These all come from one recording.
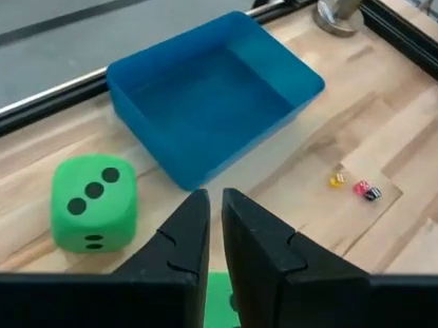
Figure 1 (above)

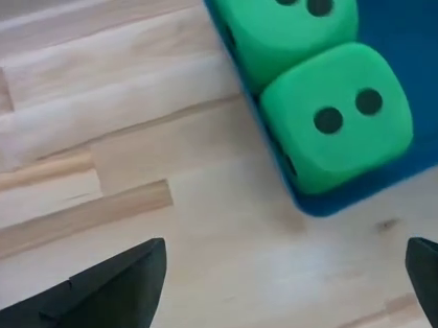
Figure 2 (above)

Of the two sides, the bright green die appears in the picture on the right.
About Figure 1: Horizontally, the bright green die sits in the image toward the left.
